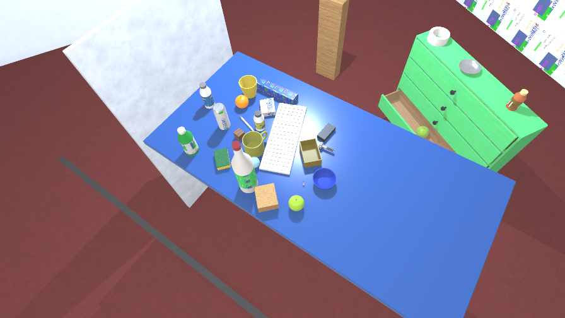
- point (260,198)/the bottle at pixel (206,95) farther from lens: the bottle at pixel (206,95)
- the mug at pixel (253,142) camera depth: 1.42 metres
- distance from camera to the bowl at pixel (324,178): 1.31 metres
- nearest to cam (point (266,165)|point (318,258)): point (318,258)
- farther item, point (70,56) vs point (183,12): point (183,12)
- depth reading for the block at pixel (326,132): 1.40 metres
- which farther point (183,132) or point (14,252): point (14,252)
